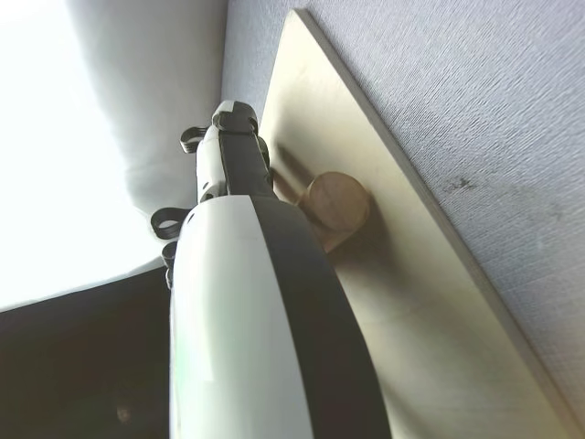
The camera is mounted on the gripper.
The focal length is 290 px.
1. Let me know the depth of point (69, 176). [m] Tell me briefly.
Measured from the camera, point (69, 176) is 0.265 m away.
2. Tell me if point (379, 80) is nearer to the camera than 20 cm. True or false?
True.
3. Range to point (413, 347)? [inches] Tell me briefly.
The depth of point (413, 347) is 5.0 in.
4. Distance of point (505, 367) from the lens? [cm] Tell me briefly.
Point (505, 367) sits 9.1 cm from the camera.
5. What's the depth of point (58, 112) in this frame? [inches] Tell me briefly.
The z-distance from the camera to point (58, 112) is 8.5 in.
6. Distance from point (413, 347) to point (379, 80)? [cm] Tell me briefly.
The distance separating point (379, 80) and point (413, 347) is roughly 11.1 cm.
